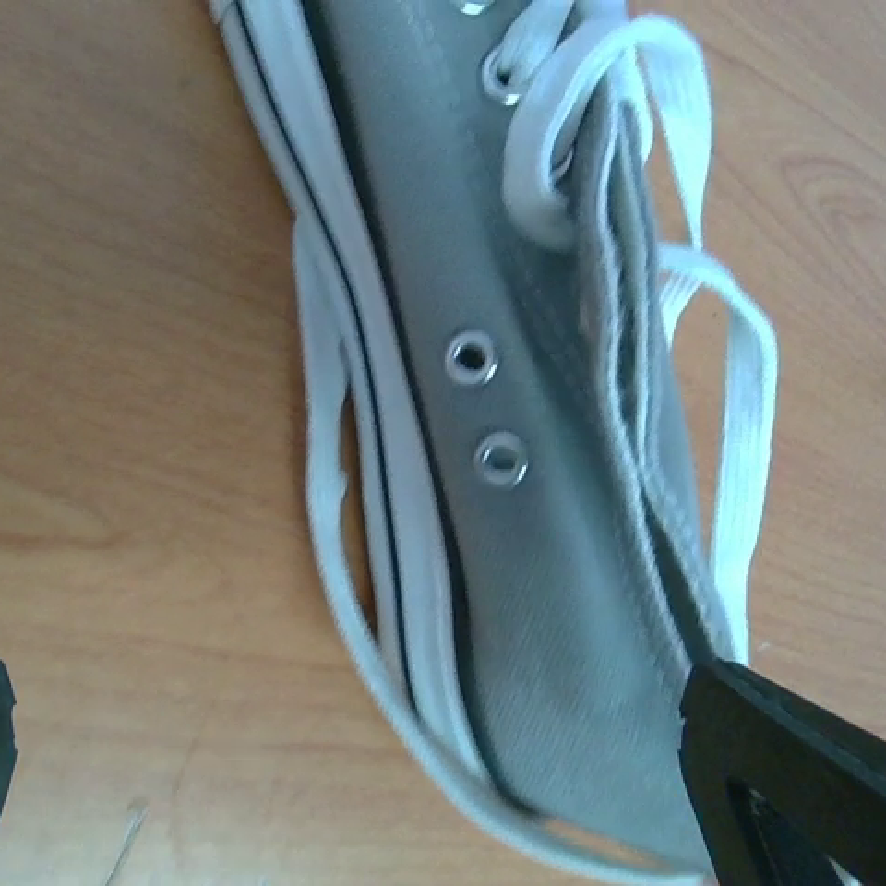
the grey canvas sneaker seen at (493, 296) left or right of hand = right
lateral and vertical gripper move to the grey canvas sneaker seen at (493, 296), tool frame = 23 millimetres right and 44 millimetres up
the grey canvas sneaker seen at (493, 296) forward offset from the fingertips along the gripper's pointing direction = 44 millimetres
